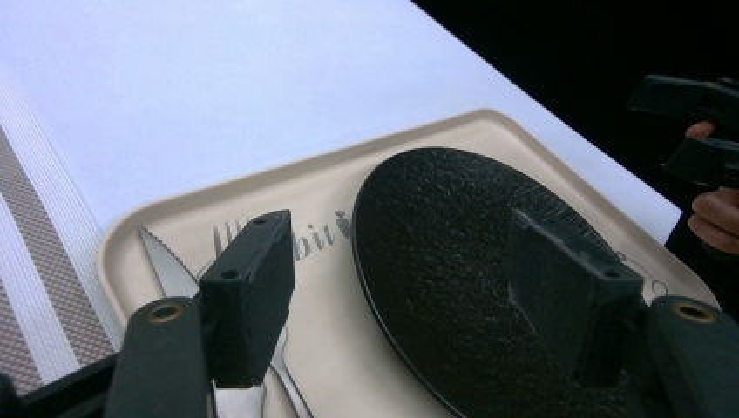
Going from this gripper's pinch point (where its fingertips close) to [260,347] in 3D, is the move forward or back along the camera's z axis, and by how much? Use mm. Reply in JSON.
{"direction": "back", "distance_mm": 36}

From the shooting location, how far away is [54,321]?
0.496 ft

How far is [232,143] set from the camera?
0.251 meters

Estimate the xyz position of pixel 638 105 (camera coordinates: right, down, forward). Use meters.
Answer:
(0.193, -0.075, 0.269)

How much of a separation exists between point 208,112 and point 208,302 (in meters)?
0.225

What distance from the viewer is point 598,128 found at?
2.772 feet

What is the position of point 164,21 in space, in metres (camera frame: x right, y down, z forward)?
(-0.170, -0.156, 0.312)

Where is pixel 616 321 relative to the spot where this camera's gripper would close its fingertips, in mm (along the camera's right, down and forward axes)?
(36, 13, -44)

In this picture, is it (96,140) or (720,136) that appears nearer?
(96,140)

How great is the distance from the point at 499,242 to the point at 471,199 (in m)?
0.038

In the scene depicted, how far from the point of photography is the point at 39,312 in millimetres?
151

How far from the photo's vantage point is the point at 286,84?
12.56 inches

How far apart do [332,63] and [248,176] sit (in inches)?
7.73

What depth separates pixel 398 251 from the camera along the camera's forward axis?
218mm

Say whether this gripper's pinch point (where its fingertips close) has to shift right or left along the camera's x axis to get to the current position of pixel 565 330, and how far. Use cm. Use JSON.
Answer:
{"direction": "right", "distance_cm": 3.1}

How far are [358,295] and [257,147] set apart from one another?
0.409ft

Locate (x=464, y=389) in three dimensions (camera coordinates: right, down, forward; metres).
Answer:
(0.043, 0.082, 0.171)

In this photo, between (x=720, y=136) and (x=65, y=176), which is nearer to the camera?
(x=65, y=176)

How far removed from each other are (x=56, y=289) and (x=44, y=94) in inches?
5.24

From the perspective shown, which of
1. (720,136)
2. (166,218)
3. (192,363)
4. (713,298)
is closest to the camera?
(192,363)

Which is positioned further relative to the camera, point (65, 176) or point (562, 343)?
point (65, 176)

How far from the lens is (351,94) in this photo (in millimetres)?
346

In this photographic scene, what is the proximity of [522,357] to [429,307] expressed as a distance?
5.8 cm

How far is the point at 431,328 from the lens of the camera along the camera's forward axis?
0.192 meters

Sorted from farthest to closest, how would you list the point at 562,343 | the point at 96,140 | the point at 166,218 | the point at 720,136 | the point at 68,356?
the point at 720,136
the point at 96,140
the point at 166,218
the point at 68,356
the point at 562,343

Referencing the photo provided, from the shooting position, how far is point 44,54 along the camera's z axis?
0.790 ft

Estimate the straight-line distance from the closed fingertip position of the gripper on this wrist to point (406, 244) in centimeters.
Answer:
11.5
